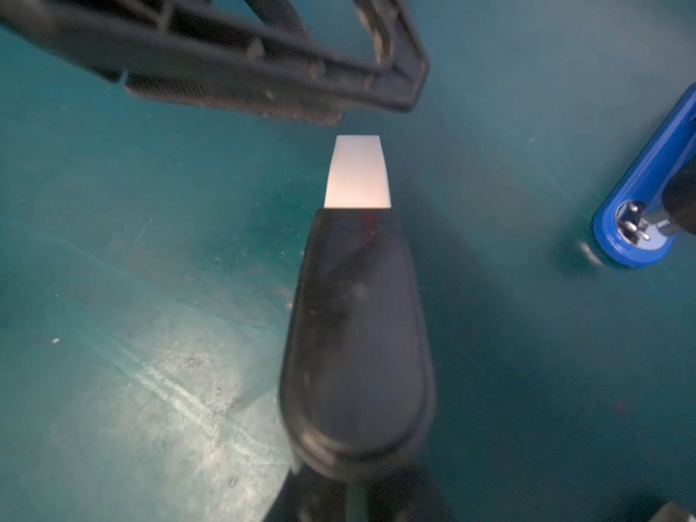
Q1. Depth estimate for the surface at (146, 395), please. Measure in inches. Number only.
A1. 5.9

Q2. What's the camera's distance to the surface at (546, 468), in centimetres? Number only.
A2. 14.2

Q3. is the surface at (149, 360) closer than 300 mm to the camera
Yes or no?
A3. yes

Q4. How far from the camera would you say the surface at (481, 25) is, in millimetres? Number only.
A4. 212

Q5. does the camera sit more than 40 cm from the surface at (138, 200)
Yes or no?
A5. no

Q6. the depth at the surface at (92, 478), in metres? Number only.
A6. 0.142

